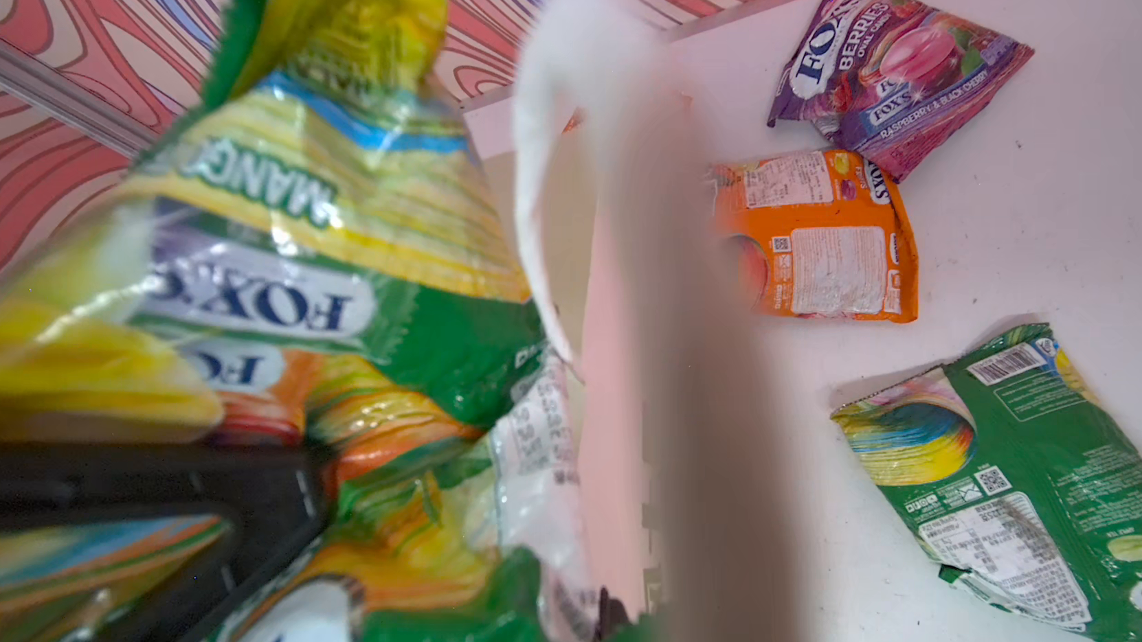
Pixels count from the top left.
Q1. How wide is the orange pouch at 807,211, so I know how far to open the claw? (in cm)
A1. roughly 12.3 cm

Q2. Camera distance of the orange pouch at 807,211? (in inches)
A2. roughly 13.0 in

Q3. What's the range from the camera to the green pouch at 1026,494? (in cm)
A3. roughly 24.7 cm

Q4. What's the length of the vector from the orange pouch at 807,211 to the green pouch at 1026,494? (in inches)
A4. roughly 8.0 in

